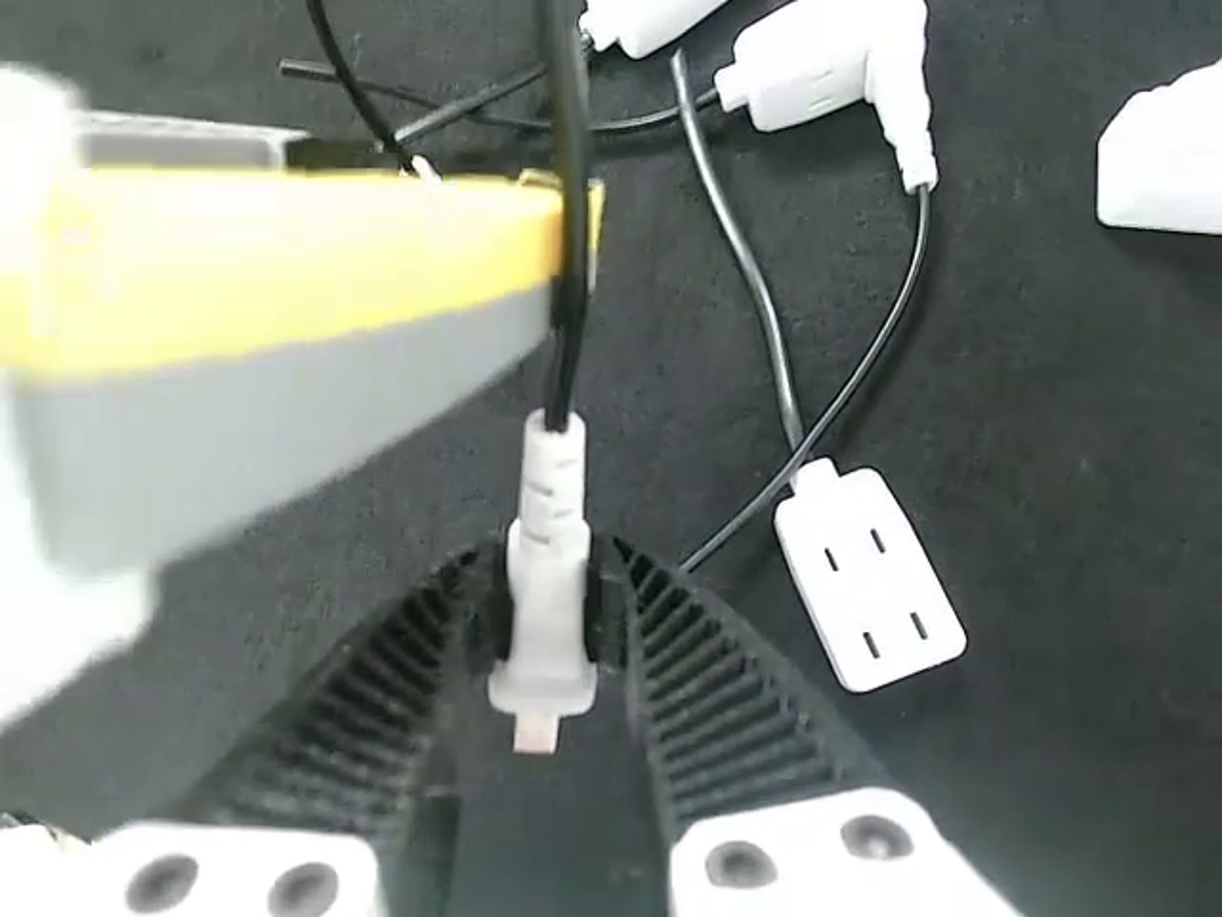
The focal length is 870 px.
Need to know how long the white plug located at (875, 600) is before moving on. About 5.7cm.
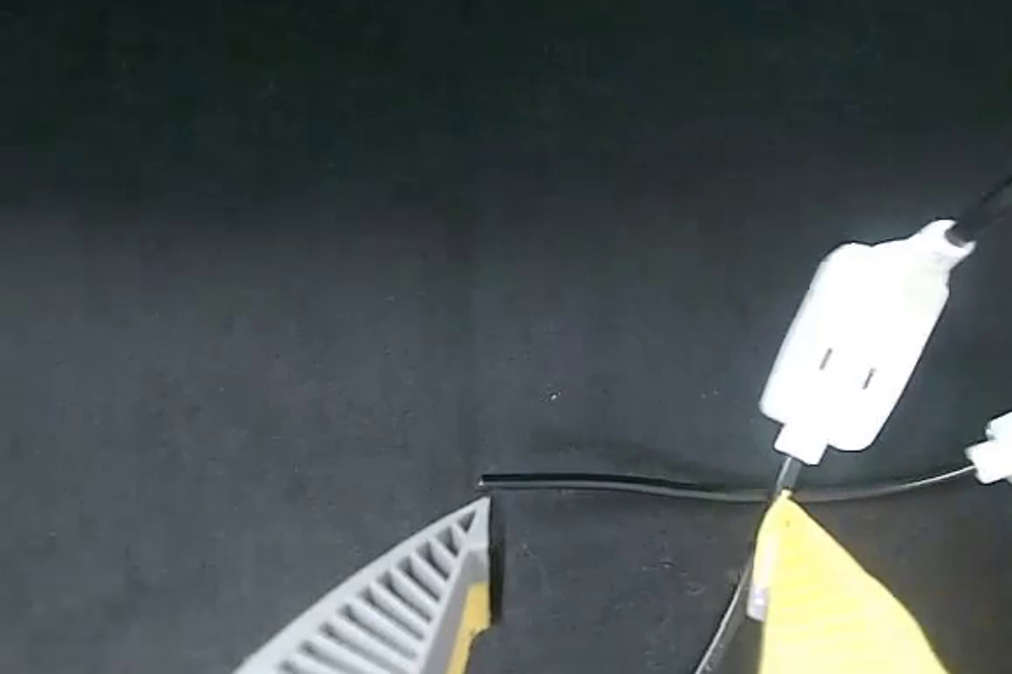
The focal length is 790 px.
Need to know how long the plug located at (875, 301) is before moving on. About 6.0cm.
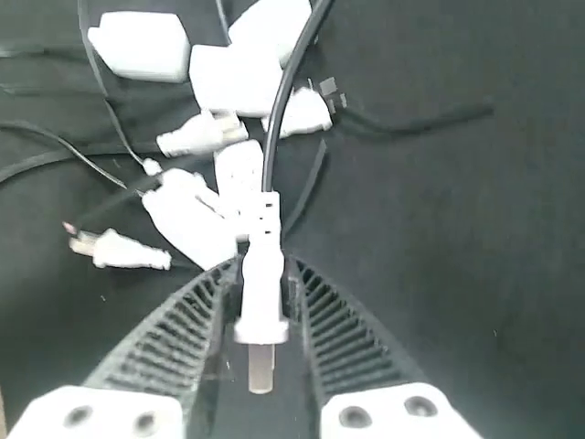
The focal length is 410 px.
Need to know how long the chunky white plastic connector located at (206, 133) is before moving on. About 5.1cm.
